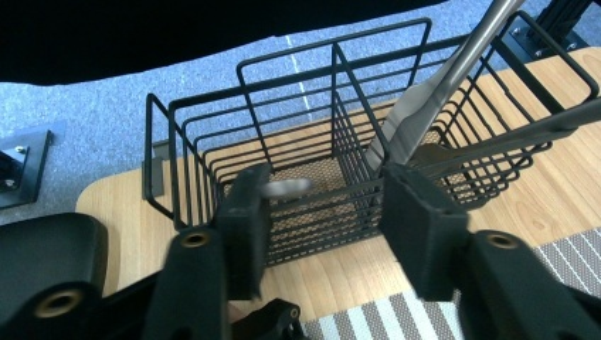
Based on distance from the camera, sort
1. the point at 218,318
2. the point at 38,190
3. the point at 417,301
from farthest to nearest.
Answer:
the point at 38,190, the point at 417,301, the point at 218,318

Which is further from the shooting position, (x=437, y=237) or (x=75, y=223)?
(x=75, y=223)

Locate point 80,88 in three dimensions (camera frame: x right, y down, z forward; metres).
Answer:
(-0.924, -0.340, 1.285)

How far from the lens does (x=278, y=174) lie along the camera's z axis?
294 millimetres

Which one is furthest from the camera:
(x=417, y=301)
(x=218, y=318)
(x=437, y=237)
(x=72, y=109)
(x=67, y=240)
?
(x=72, y=109)

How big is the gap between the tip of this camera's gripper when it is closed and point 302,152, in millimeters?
194

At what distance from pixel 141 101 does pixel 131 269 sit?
113.5 centimetres

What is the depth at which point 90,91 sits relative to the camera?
127.2cm

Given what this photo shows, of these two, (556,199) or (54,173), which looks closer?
(556,199)

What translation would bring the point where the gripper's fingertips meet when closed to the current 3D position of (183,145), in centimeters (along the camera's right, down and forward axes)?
(-8.2, -2.2, 8.1)

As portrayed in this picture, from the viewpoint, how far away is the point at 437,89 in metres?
0.190

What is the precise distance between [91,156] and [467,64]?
4.127 ft

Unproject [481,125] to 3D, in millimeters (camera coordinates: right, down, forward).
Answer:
(184, -44, 310)

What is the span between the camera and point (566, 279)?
9.22 inches

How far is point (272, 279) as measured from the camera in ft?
0.825

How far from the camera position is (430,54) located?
125.2cm

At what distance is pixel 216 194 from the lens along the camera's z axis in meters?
0.256

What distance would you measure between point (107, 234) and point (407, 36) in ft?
4.449

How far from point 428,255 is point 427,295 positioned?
1.1cm

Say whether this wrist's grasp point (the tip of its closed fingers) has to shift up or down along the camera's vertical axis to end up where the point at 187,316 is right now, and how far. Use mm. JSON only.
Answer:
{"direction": "down", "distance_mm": 17}

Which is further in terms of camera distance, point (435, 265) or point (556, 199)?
point (556, 199)

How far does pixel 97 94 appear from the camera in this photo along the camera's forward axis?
4.142 ft

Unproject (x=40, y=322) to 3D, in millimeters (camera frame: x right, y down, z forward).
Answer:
(-43, 26, 51)

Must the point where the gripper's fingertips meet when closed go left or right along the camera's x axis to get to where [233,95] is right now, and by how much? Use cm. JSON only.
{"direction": "left", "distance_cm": 4.8}

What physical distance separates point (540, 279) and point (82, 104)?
60.05 inches

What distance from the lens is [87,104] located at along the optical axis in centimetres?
123.6
